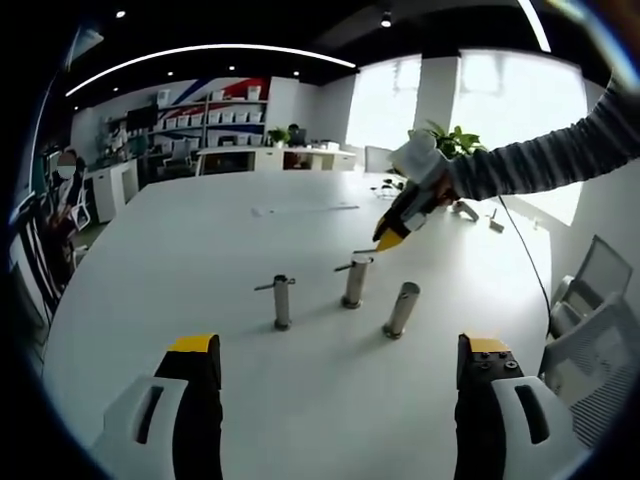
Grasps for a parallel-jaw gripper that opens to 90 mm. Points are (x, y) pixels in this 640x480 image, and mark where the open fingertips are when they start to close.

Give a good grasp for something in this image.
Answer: [[245, 303], [318, 300]]

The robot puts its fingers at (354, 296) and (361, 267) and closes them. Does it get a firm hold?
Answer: Yes

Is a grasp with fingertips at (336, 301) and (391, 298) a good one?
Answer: No

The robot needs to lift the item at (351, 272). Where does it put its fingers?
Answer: [[332, 281], [383, 282]]

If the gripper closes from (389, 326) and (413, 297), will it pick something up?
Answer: Yes

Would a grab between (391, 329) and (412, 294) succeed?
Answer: Yes

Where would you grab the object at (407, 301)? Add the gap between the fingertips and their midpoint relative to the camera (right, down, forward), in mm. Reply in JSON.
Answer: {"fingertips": [[390, 296], [414, 325]], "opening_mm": 46, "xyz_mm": [71, 68, 204]}

